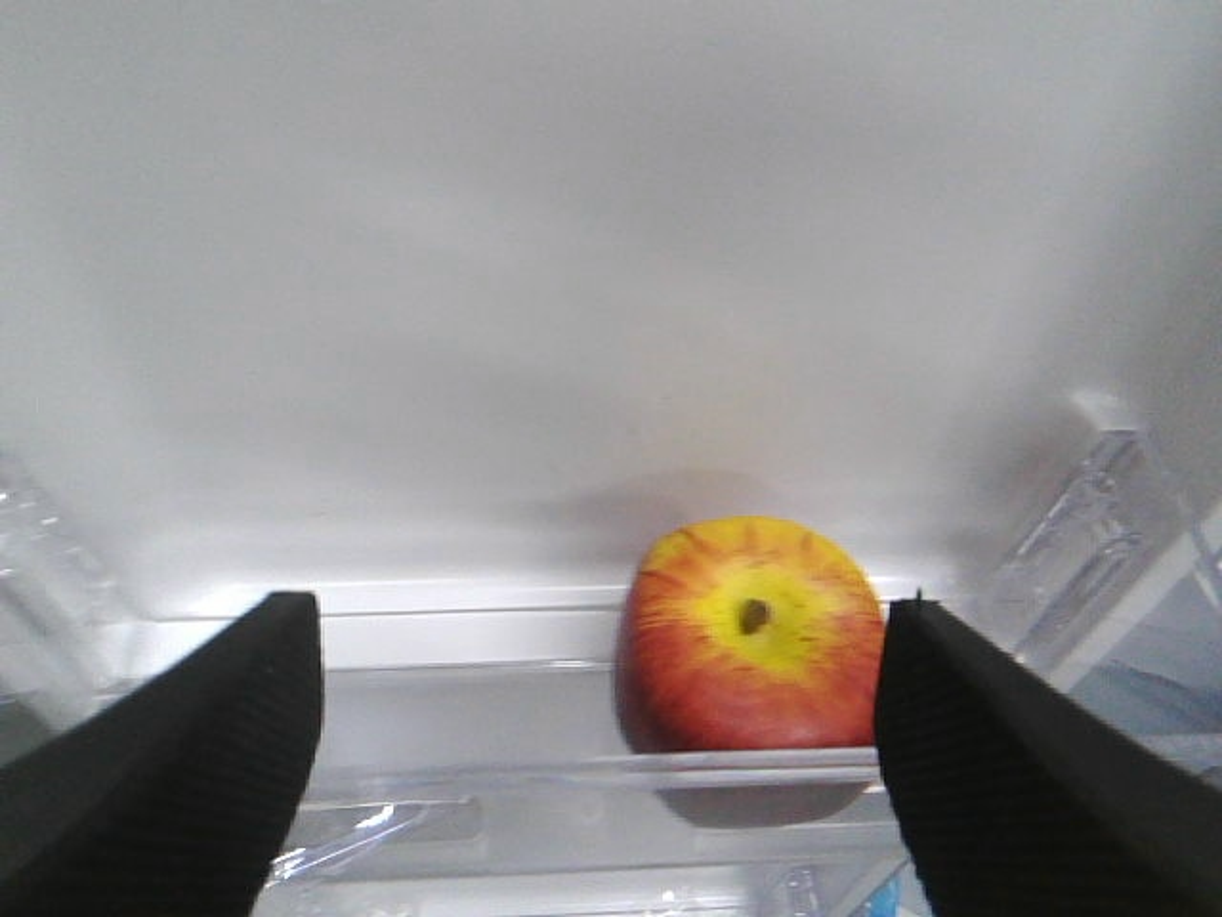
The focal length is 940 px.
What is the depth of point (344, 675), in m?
0.278
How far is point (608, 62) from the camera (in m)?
0.170
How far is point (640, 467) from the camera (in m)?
0.253
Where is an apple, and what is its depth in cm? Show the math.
Pixel: (749, 640)
Edge pixels: (750, 516), (756, 747)
Span in the image = √((756 - 750)² + (747 - 516)²) = 231 px
Physical span ≈ 5.8 cm
Distance from the camera = focal length · physical span / span in the image = 940 · 5.8 / 231 = 23.6 cm
